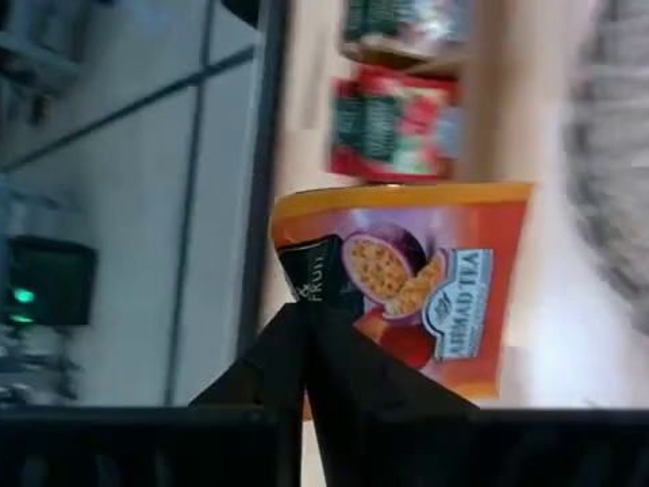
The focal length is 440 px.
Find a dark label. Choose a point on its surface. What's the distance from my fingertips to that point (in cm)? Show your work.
Where the fingertips would meet: at (306, 324), depth ≈ 11.0 cm
Dark label: at (310, 259), depth ≈ 10.4 cm
Forward = object depth - fingertip depth = 10.4 - 11.0 = -0.6 cm
Right of the fingertips ≈ 0.0 cm
Down from the fingertips ≈ -1.6 cm
Distance = √(forward² + right² + down²) = √((-0.6)² + 0.0² + (-1.6)²) = 1.7 cm
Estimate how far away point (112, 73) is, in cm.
312.3
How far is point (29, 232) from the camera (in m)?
3.264
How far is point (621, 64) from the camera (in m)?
0.240
